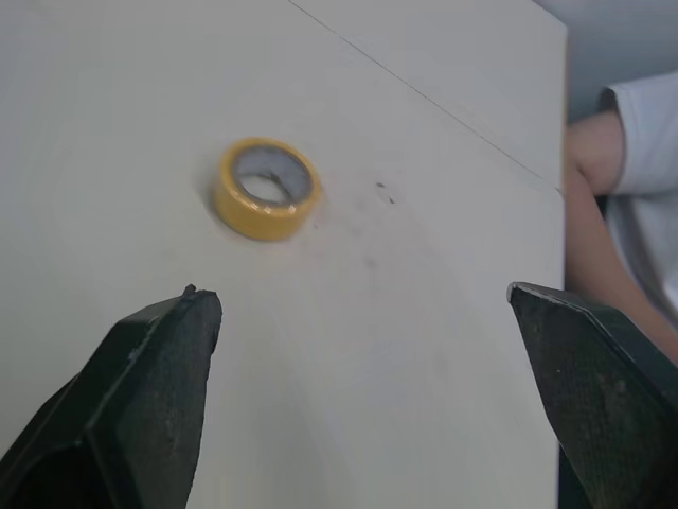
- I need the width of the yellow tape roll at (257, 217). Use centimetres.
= 4.2
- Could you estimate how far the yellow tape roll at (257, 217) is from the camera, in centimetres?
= 17.6
